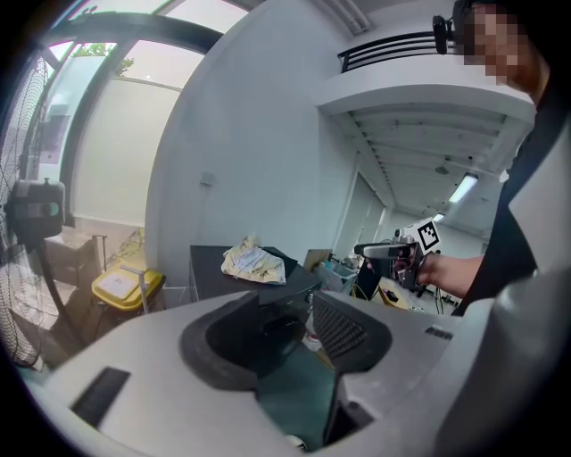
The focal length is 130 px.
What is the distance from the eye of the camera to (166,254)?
77.5cm

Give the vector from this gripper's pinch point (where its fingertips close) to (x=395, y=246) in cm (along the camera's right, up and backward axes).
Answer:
(21.9, 1.4, -12.2)

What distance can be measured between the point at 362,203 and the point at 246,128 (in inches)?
121.38

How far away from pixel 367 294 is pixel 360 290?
0.278 metres

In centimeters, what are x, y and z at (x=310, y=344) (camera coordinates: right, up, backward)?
(23.9, -113.0, -104.1)

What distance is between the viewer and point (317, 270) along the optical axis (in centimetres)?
191.3

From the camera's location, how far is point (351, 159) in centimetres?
193.4

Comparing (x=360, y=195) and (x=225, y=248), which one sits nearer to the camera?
(x=225, y=248)

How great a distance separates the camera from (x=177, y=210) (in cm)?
76.9

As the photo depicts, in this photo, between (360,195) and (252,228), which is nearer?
(252,228)

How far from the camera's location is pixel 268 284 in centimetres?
55.2

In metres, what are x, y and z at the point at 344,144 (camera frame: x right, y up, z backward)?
(0.863, 1.232, -1.697)

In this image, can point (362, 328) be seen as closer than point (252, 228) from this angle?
Yes

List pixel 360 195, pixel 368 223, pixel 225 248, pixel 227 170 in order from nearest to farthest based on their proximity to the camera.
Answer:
pixel 225 248 < pixel 227 170 < pixel 360 195 < pixel 368 223

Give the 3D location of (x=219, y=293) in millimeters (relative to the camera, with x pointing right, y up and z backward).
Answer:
(-229, -227, -412)

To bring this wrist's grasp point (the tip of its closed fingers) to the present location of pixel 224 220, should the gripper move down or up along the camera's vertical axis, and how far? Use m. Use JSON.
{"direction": "up", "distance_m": 0.115}

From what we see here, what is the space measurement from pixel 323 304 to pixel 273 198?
1.196m

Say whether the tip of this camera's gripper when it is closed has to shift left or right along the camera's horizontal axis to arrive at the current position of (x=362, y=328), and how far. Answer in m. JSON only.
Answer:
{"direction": "right", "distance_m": 0.028}

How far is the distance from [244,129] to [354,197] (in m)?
2.488

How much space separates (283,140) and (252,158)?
1.187 feet

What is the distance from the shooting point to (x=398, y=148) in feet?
5.450

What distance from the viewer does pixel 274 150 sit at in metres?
1.080

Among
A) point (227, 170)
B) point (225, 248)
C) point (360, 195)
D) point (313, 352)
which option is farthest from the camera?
point (360, 195)

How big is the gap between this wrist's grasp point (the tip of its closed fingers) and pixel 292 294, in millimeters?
475

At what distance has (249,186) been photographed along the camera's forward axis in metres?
1.049

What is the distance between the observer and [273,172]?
1.142 meters

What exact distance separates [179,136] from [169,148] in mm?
104
